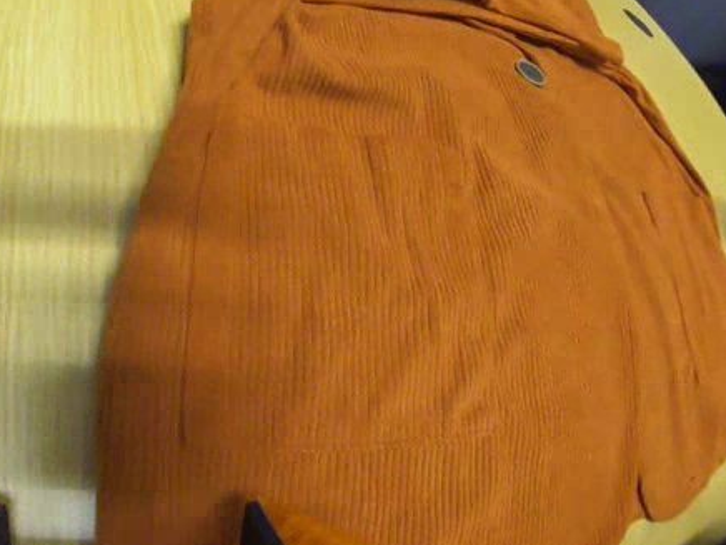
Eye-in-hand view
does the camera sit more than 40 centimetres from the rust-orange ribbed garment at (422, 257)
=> no
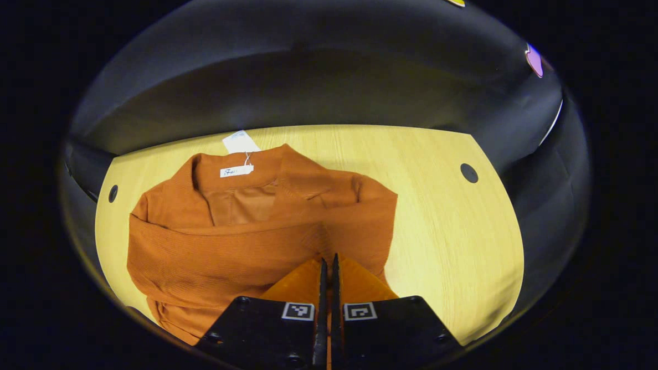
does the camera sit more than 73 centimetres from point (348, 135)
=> no
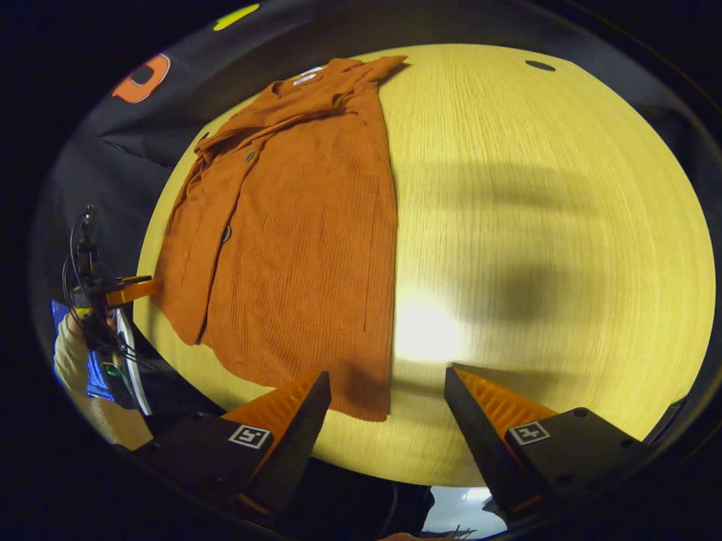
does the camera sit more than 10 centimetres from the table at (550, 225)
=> yes
